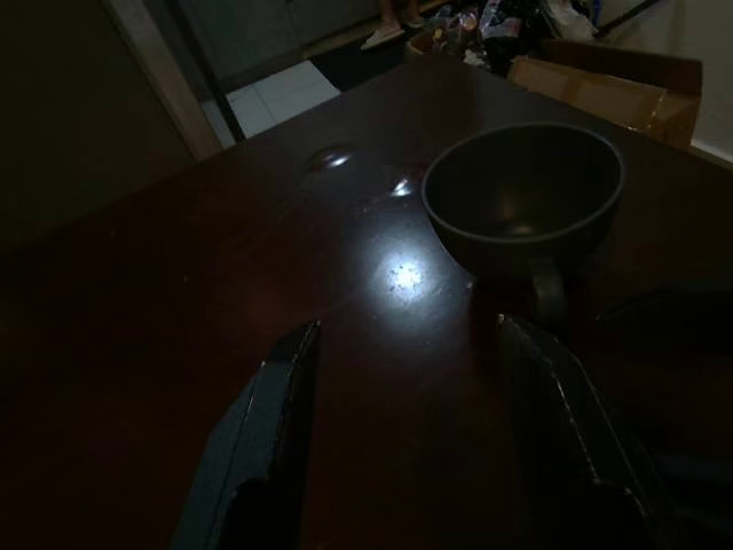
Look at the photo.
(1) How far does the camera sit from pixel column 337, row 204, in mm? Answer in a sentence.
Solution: Its depth is about 378 millimeters.
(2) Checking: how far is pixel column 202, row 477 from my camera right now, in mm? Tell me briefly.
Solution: Around 68 millimeters.
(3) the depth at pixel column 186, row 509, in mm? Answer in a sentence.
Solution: The camera is 66 millimeters from pixel column 186, row 509.
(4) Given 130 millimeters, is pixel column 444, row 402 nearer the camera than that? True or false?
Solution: false
